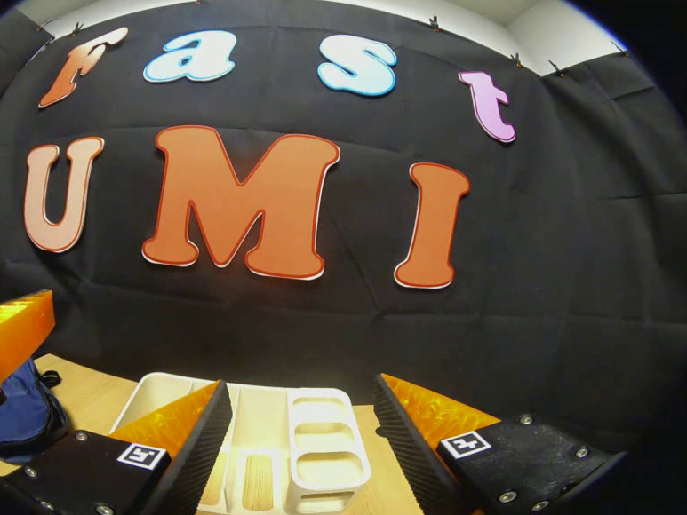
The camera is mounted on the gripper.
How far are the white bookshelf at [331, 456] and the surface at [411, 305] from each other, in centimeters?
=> 39.9 cm.
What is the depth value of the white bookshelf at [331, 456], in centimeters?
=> 28.9 cm.
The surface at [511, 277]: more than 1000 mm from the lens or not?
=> No.
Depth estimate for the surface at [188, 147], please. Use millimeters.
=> 443 mm.
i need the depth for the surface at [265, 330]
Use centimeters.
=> 54.8 cm.
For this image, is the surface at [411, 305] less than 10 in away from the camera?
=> No.
